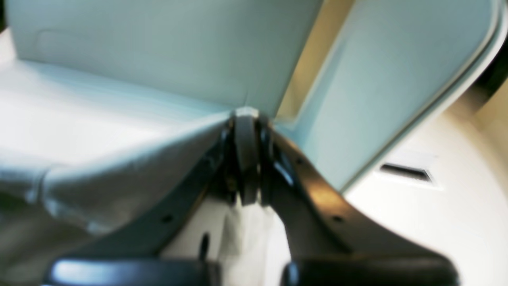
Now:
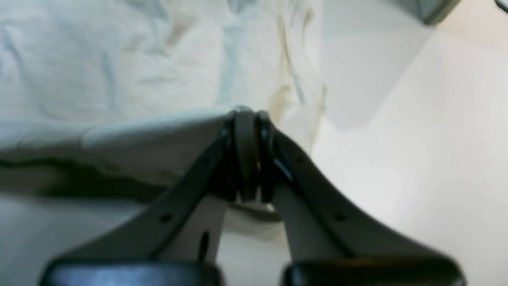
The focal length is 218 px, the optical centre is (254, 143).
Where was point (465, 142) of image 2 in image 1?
out of view
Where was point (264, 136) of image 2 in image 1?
on the gripper
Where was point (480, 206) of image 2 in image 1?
out of view
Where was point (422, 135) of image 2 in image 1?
out of view
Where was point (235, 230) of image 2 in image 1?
out of view
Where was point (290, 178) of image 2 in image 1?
on the gripper
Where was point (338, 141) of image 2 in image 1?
out of view
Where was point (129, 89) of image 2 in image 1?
out of view
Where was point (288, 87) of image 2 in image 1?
out of view
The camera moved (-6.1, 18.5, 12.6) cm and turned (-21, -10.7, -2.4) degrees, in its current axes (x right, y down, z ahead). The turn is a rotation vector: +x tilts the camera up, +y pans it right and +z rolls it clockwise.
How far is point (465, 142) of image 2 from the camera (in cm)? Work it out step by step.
Same point in image 1: out of view, so can't triangulate
Depth by eye ≈ 26.1 cm
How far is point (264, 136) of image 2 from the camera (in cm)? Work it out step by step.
Same point in image 1: it moves with the camera, so can't triangulate
Depth by eye ≈ 9.9 cm
